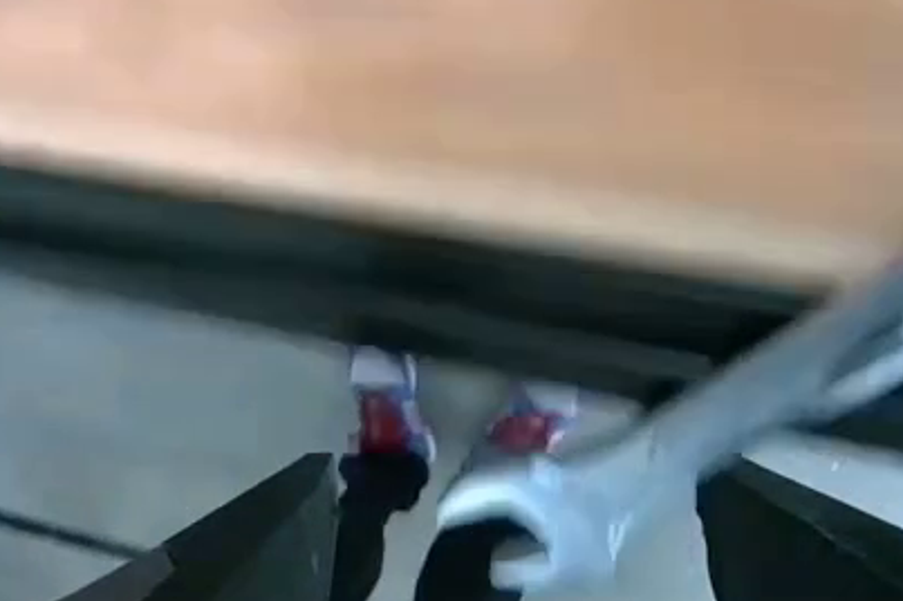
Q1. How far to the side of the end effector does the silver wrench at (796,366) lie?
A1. right: 29 millimeters

